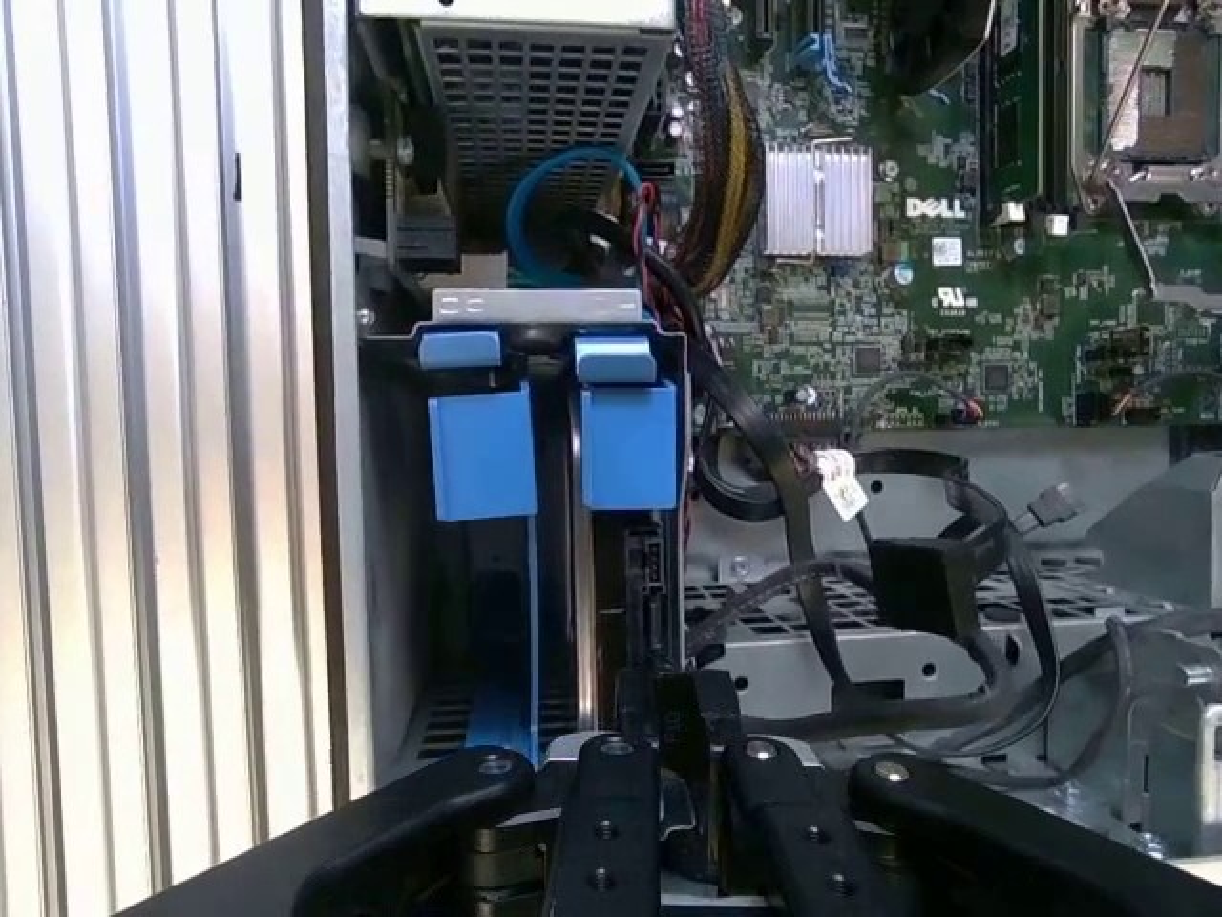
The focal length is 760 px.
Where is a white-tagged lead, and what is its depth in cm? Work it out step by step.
Location: (839, 488)
Opposite edges: (829, 449), (853, 516)
Size in pixels = √((853 − 829)² + (516 − 449)²) = 71 px
Actual size ≈ 2.0 cm
Distance from the camera = focal length × actual size ÷ size in pixels = 760 × 2.0 ÷ 71 = 21.4 cm
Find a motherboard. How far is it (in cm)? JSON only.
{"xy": [898, 289], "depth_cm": 31.0}
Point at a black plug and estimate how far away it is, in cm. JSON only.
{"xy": [917, 574], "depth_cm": 11.4}
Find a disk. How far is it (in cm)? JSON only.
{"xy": [631, 574], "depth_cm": 16.9}
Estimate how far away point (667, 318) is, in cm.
22.4
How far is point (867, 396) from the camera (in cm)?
30.7
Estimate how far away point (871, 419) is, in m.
0.312
